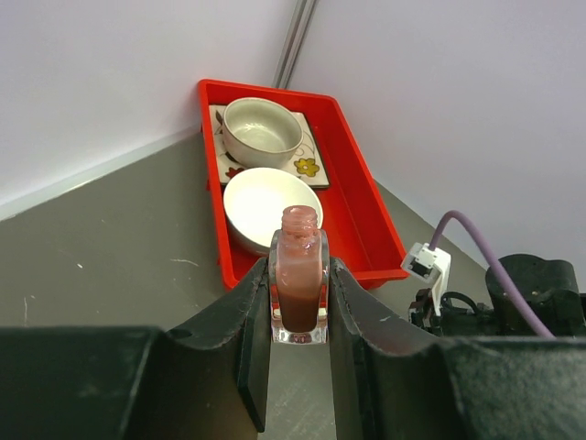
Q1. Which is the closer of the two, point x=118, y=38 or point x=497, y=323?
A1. Point x=497, y=323.

